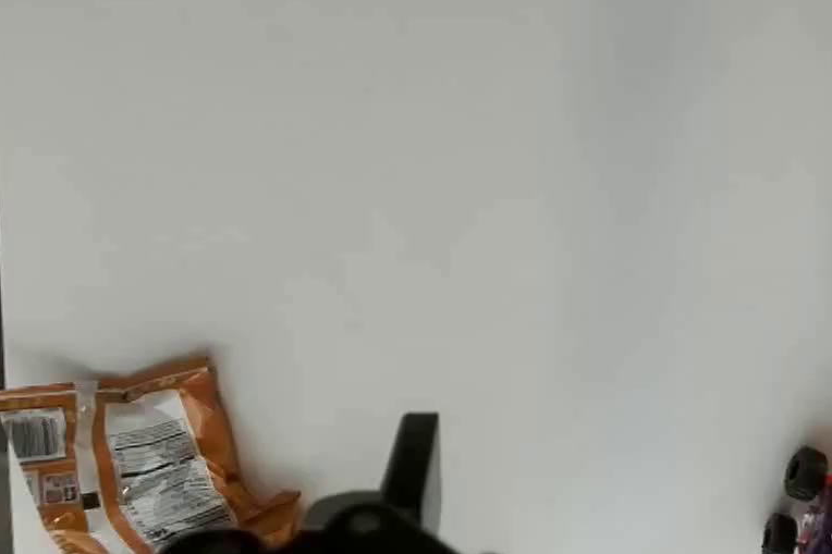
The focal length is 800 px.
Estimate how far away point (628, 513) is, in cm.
45.8
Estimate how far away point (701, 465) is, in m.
0.440
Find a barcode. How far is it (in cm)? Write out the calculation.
Position in the image: (35, 427)
Edges: (8, 437), (65, 432)
Size in pixels = sqrt((65 - 8)^2 + (437 - 432)^2) = 57 px
Physical size ≈ 3.5 cm
Depth = focal length * physical size / size in pixels = 800 * 3.5 / 57 = 49.1 cm
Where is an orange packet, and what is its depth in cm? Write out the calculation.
Position in the image: (122, 446)
Edges: (36, 503), (231, 435)
Size in pixels = sqrt((231 - 36)^2 + (503 - 435)^2) = 207 px
Physical size ≈ 12.2 cm
Depth = focal length * physical size / size in pixels = 800 * 12.2 / 207 = 47.1 cm
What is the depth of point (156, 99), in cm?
42.7
